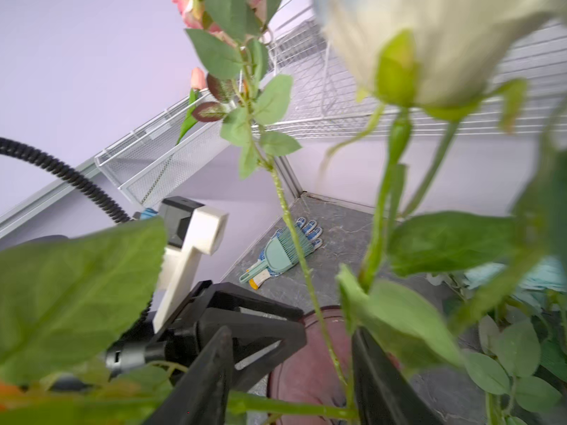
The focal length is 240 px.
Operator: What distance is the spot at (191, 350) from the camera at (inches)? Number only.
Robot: 7
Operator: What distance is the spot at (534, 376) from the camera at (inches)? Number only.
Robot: 10
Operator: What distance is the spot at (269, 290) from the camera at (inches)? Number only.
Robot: 22
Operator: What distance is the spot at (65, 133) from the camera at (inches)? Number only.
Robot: 19
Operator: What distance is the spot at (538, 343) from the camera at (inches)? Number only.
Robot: 10
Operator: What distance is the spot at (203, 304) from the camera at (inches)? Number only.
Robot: 7
